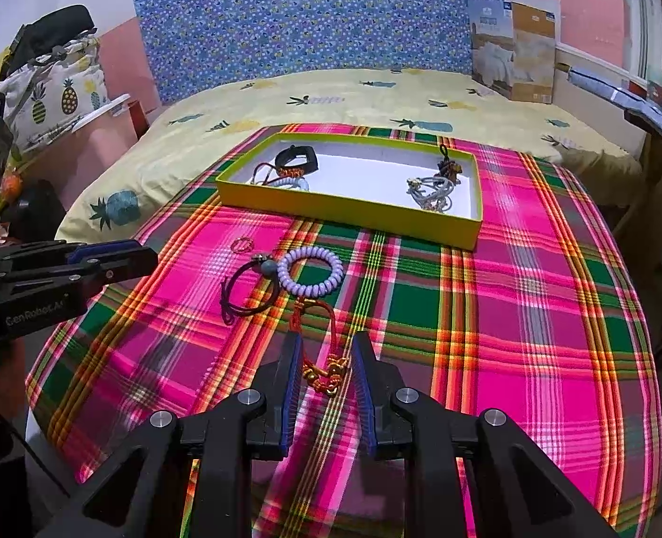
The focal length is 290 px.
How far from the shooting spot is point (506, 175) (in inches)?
13.17

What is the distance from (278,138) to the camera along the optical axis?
15.36 inches

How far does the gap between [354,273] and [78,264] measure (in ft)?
0.65

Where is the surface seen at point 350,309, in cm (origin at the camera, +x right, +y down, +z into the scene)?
(1.4, 2.9, 21.0)

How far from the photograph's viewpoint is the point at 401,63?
1.20 metres

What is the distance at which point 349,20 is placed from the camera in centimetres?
102.0

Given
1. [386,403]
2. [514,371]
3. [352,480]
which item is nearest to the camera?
[386,403]

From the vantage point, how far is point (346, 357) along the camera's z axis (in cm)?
18.4

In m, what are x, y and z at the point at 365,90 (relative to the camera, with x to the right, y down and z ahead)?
(0.139, -0.692, 0.969)

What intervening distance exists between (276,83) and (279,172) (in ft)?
3.52

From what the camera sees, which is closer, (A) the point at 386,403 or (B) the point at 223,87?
(A) the point at 386,403

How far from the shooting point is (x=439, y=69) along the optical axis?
122.6cm

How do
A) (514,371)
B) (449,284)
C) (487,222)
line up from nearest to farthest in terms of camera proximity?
1. (514,371)
2. (449,284)
3. (487,222)

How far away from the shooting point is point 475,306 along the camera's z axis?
200 mm

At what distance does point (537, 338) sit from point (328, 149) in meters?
0.34

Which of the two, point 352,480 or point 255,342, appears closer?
point 352,480

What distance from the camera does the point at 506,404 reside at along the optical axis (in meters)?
0.15

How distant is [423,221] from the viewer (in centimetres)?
23.8

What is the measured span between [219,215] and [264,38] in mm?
1306

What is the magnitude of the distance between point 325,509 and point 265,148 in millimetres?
405

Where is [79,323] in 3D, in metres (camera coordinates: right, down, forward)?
(-0.247, 0.054, 0.203)

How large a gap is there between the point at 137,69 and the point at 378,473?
1.76 m

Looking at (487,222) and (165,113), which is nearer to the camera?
(487,222)
